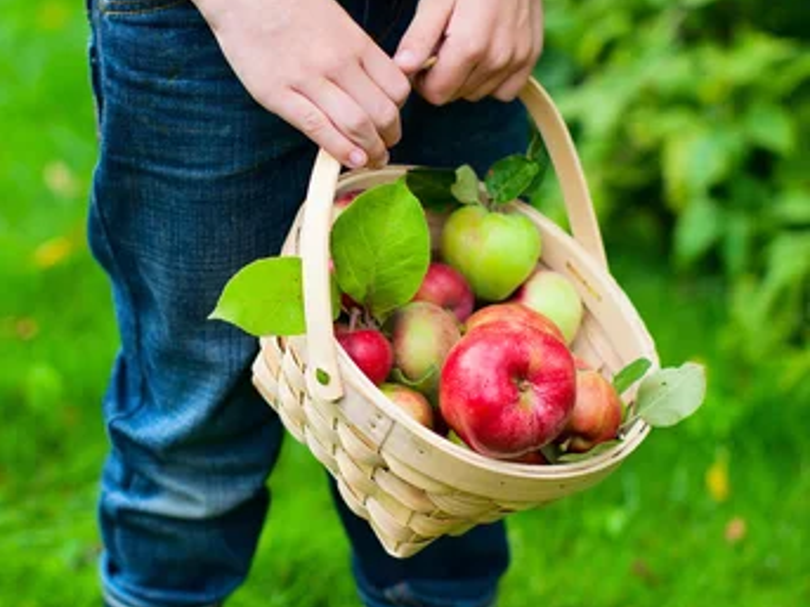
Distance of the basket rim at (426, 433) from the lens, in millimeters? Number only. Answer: 1170
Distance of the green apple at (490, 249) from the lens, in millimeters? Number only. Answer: 1325
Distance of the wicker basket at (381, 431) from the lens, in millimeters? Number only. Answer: 1189
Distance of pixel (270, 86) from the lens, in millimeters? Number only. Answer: 1247
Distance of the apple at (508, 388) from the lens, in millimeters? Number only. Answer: 1213
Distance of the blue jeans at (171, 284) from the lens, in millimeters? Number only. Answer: 1362
